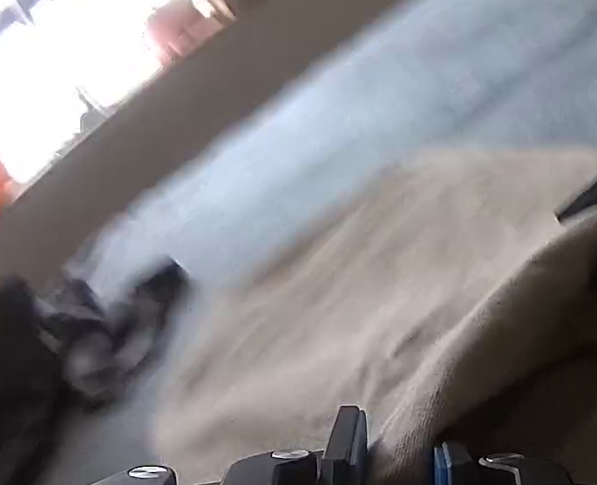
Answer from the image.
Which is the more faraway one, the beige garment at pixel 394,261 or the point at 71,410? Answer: the point at 71,410
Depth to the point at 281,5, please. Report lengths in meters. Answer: about 1.552m
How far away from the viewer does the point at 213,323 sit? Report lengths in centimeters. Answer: about 32.0cm
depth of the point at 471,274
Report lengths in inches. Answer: about 9.4in
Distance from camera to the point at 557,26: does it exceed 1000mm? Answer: nope
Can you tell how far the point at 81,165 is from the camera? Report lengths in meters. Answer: about 1.550m
